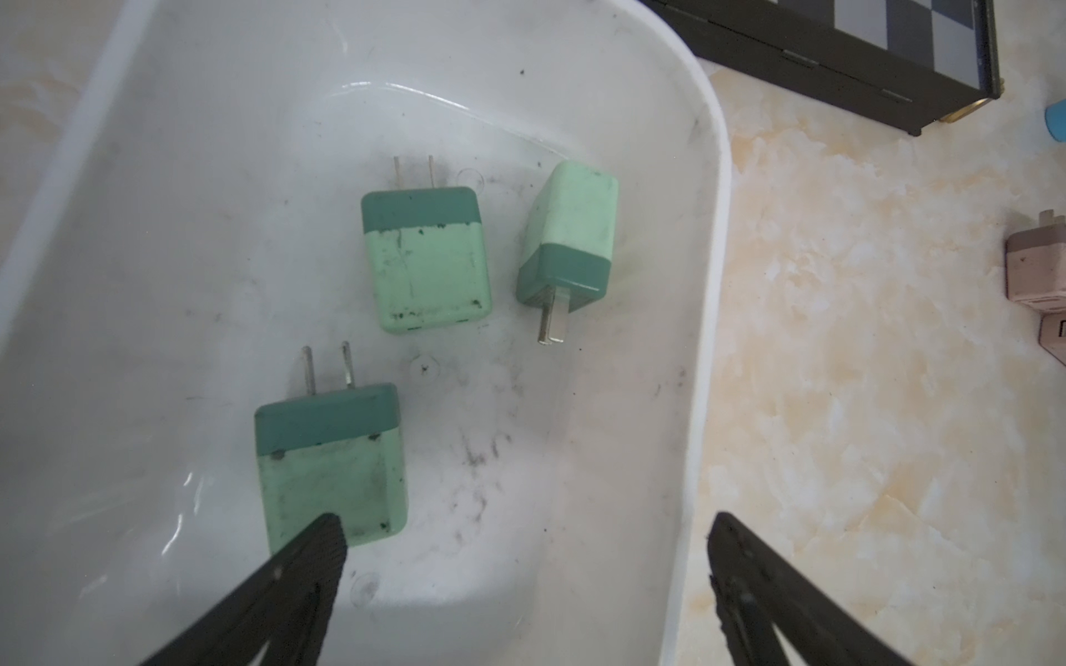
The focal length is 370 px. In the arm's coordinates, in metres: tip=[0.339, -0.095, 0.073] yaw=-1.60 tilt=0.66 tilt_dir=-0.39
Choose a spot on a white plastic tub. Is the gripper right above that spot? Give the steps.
White plastic tub: pixel (186, 265)
Where the gripper would land: (492, 479)
Gap right in the image ~ -0.098 m
Gap up in the image ~ 0.070 m
Image right, in the arm's axes = (cos(yaw), sin(yaw)) = (cos(-1.60), sin(-1.60)) = (-0.029, -1.000)
Image up, in the arm's axes = (-sin(yaw), cos(yaw)) = (1.000, -0.029)
Move = gap right * image right + gap up * image up = -0.098 * (-0.029, -1.000) + 0.070 * (1.000, -0.029) = (0.073, 0.096) m
Target = tip + move = (0.339, -0.095) + (0.073, 0.096) = (0.412, 0.001) m
Length of the move = sqrt(0.073**2 + 0.096**2) = 0.121 m
Lined up (within 0.02 m)? 0.121 >= 0.02, so no
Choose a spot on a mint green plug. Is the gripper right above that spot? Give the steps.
Mint green plug: pixel (568, 248)
Where the gripper would land: (492, 479)
Gap right in the image ~ 0.019 m
Gap up in the image ~ 0.080 m
Image right, in the arm's axes = (cos(yaw), sin(yaw)) = (cos(-1.60), sin(-1.60)) = (-0.029, -1.000)
Image up, in the arm's axes = (-sin(yaw), cos(yaw)) = (1.000, -0.029)
Move = gap right * image right + gap up * image up = 0.019 * (-0.029, -1.000) + 0.080 * (1.000, -0.029) = (0.079, -0.021) m
Target = tip + move = (0.339, -0.095) + (0.079, -0.021) = (0.418, -0.116) m
Length of the move = sqrt(0.079**2 + (-0.021)**2) = 0.082 m
Lined up (within 0.02 m)? 0.082 >= 0.02, so no
